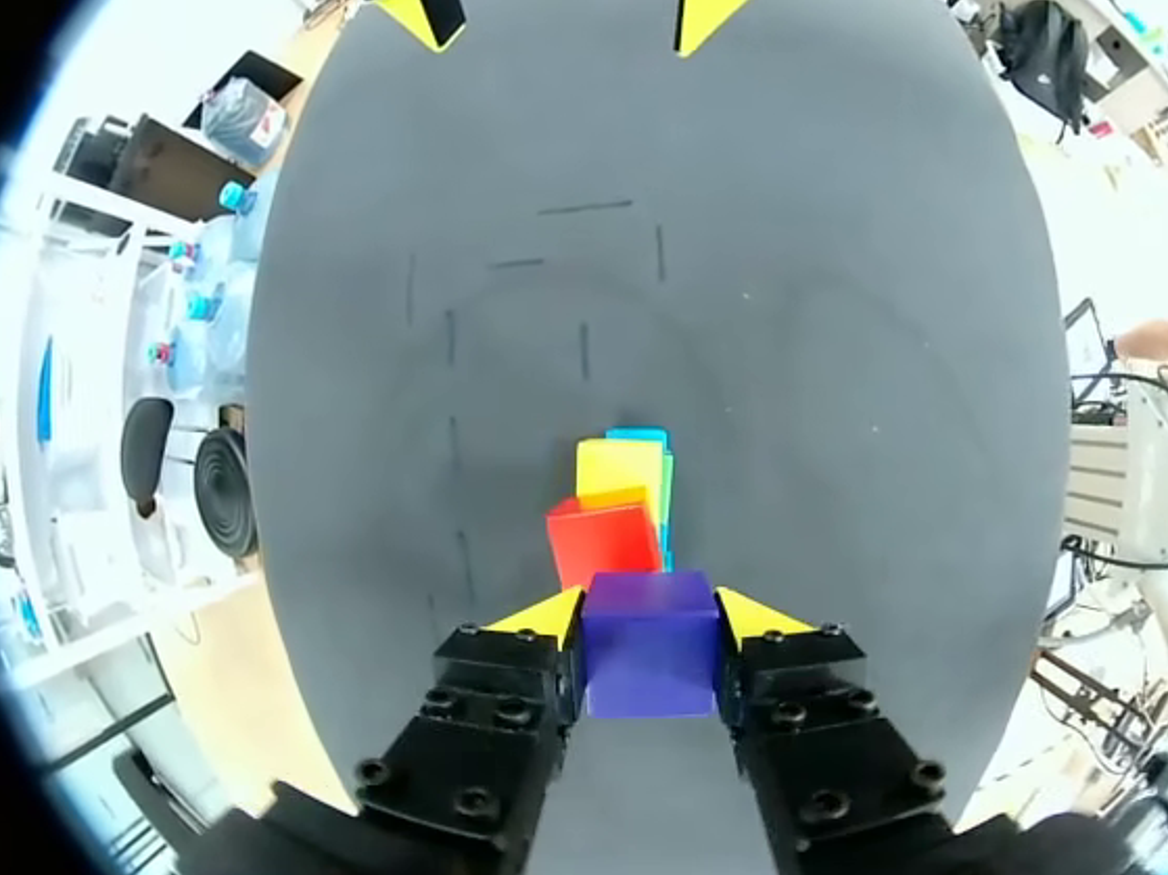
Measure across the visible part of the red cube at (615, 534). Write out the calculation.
Actual span: about 3.2 cm
Endpoints: (553, 550), (652, 525)
Span in pixels = sqrt((652 - 553)^2 + (550 - 525)^2) = 102 px
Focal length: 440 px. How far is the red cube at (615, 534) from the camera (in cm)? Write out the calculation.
Distance from the camera = focal length * actual span / span in pixels = 440 * 3.2 / 102 = 13.8 cm
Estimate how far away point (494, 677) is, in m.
0.069
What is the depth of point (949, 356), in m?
0.240
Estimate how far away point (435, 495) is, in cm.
24.9
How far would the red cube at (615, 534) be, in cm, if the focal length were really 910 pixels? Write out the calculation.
Distance from the camera = focal length * actual span / span in pixels = 910 * 3.2 / 102 = 28.5 cm
